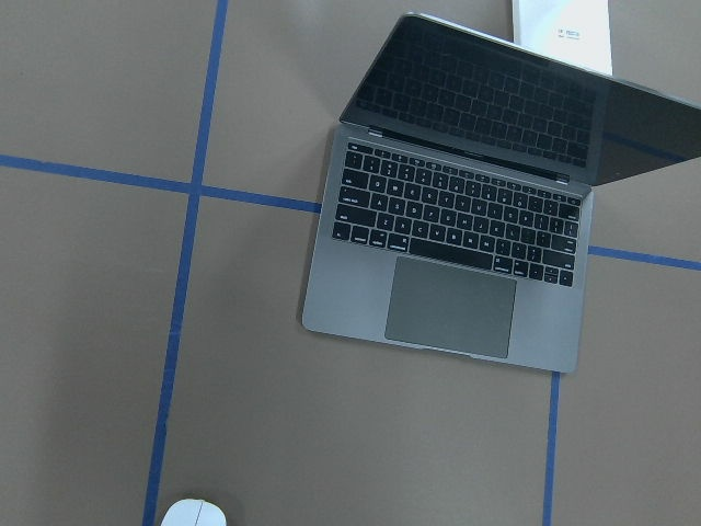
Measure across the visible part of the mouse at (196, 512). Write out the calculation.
Physical size ≈ 4.7 cm
Endpoints: (167, 512), (221, 512)
Size in the image = 221 - 167 = 54 px
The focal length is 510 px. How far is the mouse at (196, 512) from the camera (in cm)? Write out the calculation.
Depth = focal length · physical size / size in the image = 510 · 4.7 / 54 = 44.4 cm
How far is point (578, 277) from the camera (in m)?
0.566
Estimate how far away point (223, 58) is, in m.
0.505
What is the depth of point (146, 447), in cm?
45.6
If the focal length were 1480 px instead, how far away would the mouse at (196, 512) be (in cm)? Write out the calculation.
Depth = focal length · physical size / size in the image = 1480 · 4.7 / 54 = 128.8 cm
